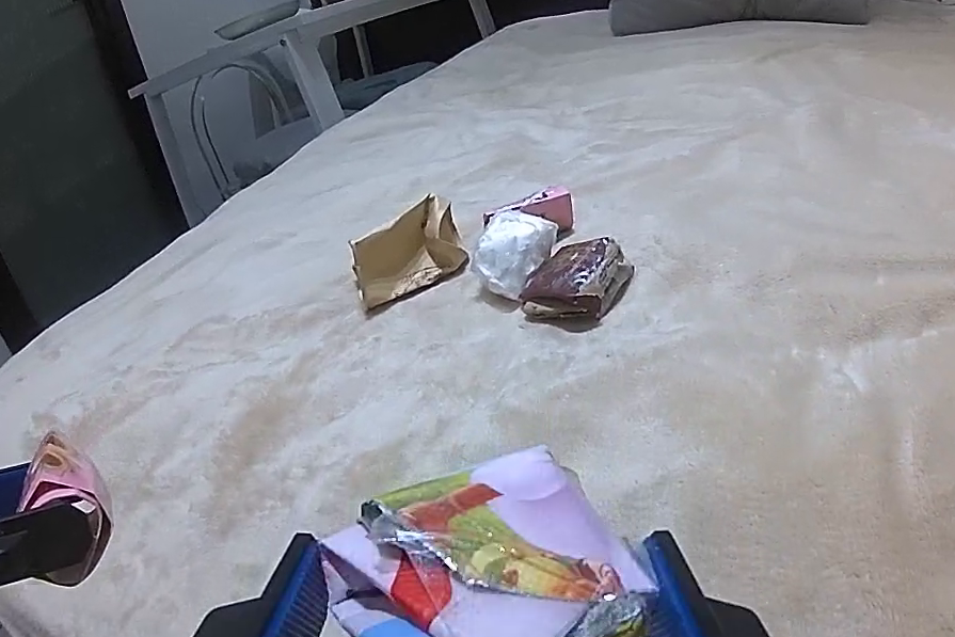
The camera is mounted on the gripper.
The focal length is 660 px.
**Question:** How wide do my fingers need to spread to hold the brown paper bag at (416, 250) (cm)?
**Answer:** Looks like 5.0 cm.

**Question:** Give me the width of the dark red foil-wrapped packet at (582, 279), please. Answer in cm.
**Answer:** About 7.1 cm, judging by the image.

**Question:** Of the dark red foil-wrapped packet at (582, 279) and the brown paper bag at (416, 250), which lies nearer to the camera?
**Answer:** Should be the dark red foil-wrapped packet.

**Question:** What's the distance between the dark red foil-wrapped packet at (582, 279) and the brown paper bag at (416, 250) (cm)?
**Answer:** They're about 13.4 cm apart.

